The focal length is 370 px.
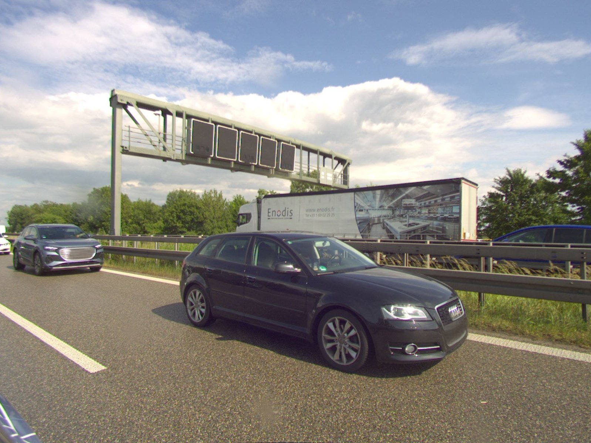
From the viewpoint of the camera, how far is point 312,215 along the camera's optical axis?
909 inches

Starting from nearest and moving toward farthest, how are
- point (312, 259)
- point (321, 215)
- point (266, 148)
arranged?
1. point (312, 259)
2. point (321, 215)
3. point (266, 148)

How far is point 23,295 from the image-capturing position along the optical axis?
794cm

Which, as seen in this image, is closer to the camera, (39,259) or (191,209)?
(39,259)

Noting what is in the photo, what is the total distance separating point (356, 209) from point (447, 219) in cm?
513

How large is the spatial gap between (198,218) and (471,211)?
156ft

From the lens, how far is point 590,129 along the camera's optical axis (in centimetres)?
2587

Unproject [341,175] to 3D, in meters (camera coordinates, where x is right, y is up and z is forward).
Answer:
(4.13, 4.05, 33.15)

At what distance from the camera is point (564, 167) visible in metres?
26.7

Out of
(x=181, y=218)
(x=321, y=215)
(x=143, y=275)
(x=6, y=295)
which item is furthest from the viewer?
(x=181, y=218)

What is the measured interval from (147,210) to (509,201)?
62937 mm

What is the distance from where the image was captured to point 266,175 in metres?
25.3

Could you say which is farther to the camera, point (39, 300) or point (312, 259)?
point (39, 300)

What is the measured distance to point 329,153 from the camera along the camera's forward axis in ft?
99.5

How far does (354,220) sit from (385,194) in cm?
233

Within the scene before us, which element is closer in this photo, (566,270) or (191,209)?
(566,270)

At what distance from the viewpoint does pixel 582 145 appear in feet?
81.5

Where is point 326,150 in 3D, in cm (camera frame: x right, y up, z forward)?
(252, 568, 3013)

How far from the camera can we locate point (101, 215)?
78702 millimetres

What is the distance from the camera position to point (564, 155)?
26.1 metres

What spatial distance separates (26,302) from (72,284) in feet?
8.11

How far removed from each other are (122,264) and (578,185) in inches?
1125

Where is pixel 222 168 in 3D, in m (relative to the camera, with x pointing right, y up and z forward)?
(-4.49, 3.15, 22.61)
